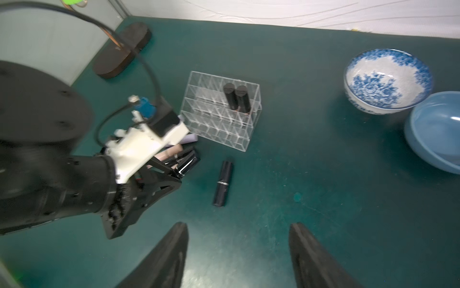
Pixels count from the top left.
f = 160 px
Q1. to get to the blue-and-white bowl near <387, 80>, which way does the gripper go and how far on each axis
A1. 27.6 centimetres to the right, 4.8 centimetres up, 25.0 centimetres forward

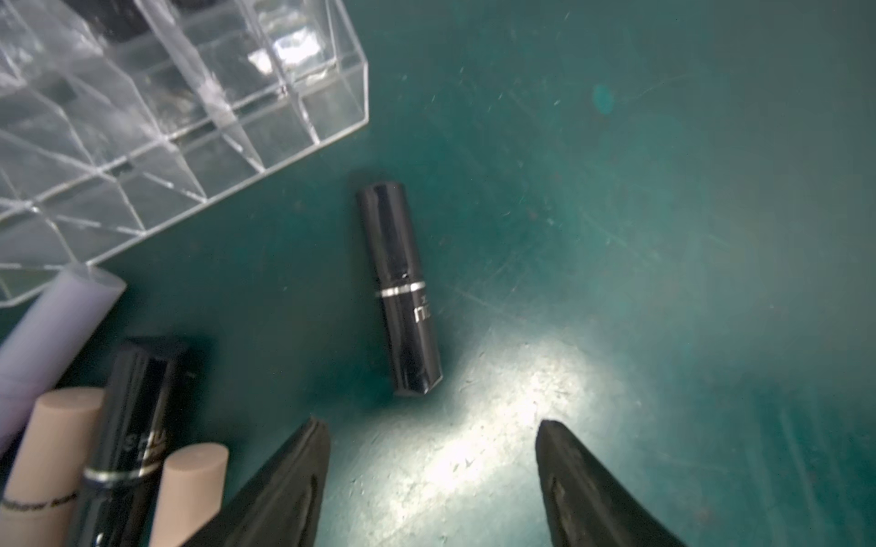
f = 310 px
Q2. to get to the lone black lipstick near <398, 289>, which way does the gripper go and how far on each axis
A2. 1.3 centimetres to the left, 2.8 centimetres up, 3.7 centimetres forward

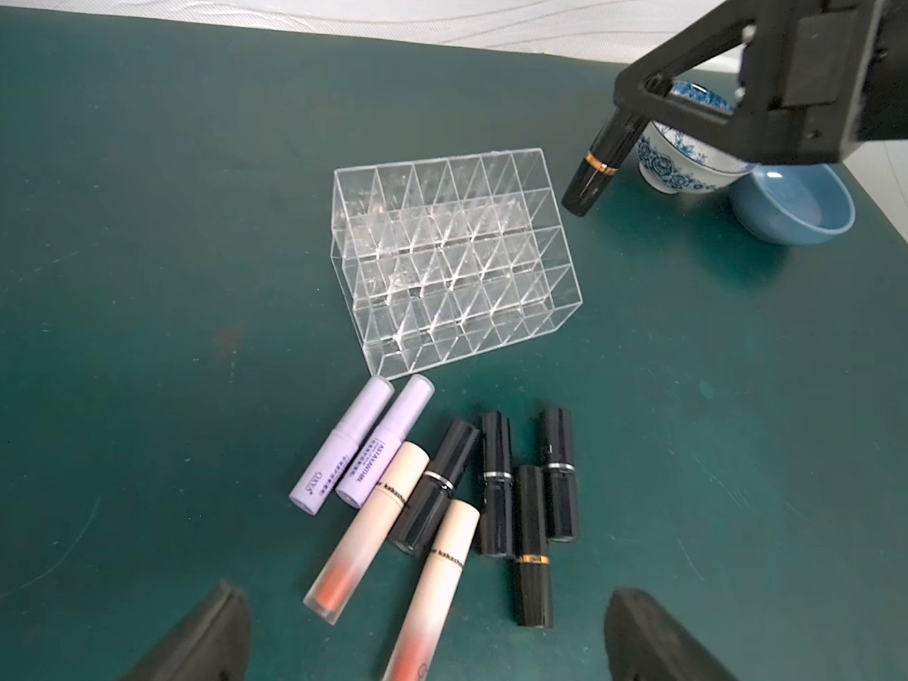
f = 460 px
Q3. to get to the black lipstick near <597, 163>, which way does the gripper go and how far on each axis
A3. 9.1 centimetres to the right, 6.2 centimetres up, 20.1 centimetres forward

